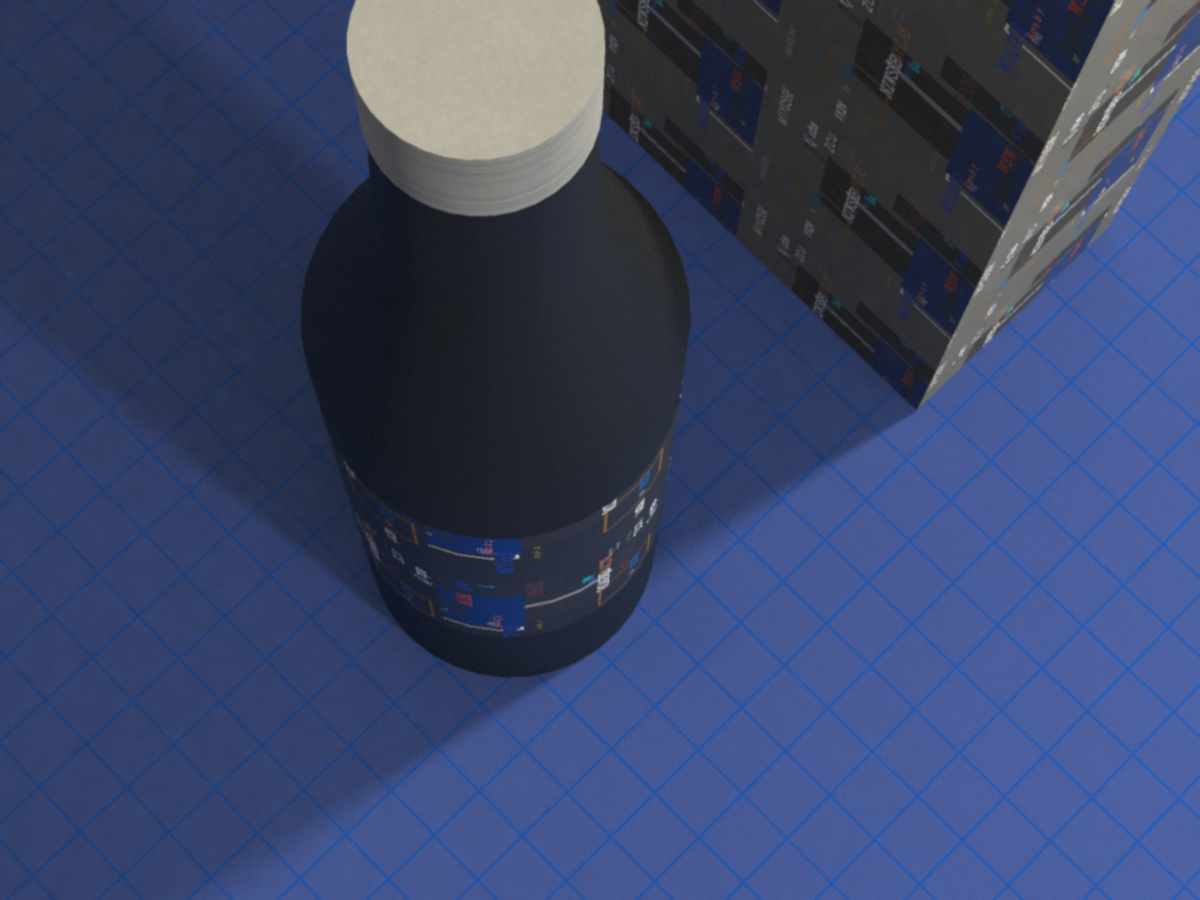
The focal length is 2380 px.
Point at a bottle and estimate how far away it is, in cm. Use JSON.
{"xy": [496, 335], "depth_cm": 32.5}
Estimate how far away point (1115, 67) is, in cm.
36.9
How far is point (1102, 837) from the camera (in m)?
0.48
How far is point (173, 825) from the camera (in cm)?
48.0
